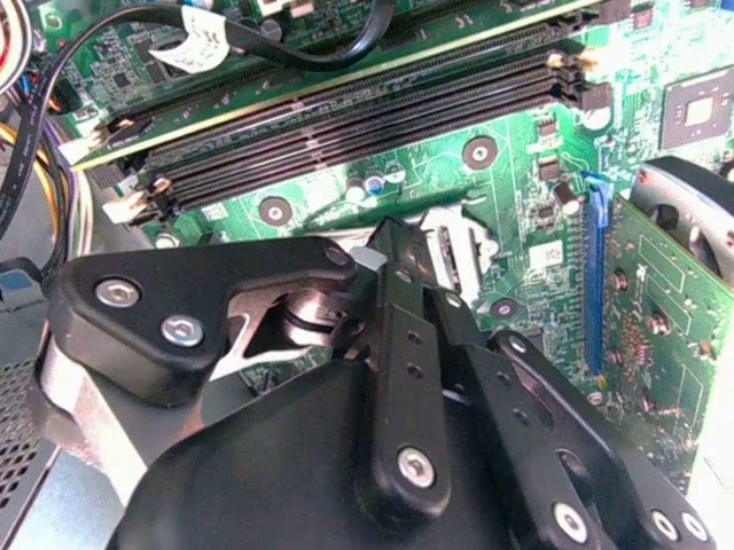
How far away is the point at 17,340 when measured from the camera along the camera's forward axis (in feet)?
0.592

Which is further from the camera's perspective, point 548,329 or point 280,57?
point 548,329

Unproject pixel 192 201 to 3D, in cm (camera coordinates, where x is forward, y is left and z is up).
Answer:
(15.8, 6.1, 2.5)

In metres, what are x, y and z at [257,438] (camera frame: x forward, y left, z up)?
(0.066, 0.016, -0.024)

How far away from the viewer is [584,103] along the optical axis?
127mm

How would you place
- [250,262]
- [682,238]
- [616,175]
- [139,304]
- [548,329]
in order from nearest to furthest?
[139,304], [250,262], [682,238], [616,175], [548,329]

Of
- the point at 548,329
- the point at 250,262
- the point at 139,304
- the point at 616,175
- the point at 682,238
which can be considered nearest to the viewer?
the point at 139,304

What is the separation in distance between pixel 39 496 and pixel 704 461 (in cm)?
19.7

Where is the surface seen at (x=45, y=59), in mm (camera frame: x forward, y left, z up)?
(133, 95, 64)

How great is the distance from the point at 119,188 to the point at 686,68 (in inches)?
7.59

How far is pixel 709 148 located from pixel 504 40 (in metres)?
0.090

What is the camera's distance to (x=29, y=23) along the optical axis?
0.106 meters

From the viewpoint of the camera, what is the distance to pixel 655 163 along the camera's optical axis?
0.134m

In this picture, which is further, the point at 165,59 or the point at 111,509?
the point at 111,509

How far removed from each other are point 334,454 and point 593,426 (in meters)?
0.063

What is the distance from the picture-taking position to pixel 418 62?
13.3 cm

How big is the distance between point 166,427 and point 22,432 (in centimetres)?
10.0

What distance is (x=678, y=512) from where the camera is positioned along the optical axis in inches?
3.27

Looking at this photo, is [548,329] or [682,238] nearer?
[682,238]

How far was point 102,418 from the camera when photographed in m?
0.070

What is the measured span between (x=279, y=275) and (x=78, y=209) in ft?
0.344

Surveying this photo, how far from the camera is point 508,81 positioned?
0.449 feet

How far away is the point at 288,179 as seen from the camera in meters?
0.154
